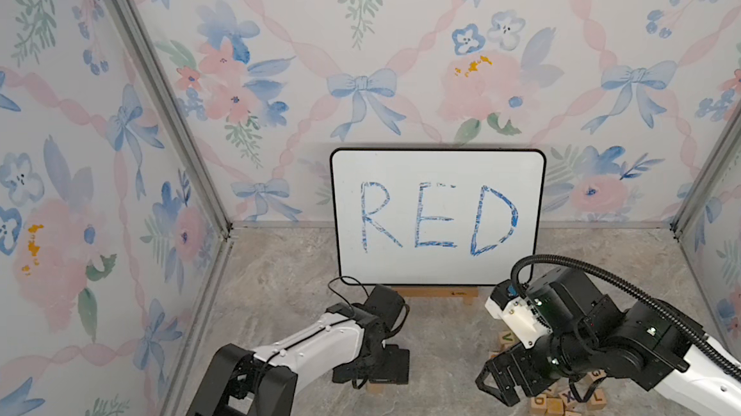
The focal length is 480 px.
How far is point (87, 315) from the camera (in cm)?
76.6
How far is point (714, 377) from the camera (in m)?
0.450
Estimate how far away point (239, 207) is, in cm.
123.3
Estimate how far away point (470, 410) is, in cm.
92.6
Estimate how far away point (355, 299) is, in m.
1.089
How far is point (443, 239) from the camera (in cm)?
100.2
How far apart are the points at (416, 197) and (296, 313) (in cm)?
37.9
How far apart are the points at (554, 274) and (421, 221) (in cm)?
46.7
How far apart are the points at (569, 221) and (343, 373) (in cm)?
74.4
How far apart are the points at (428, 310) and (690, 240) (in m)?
0.730
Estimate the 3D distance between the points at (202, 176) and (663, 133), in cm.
105.7
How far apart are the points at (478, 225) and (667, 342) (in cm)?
56.1
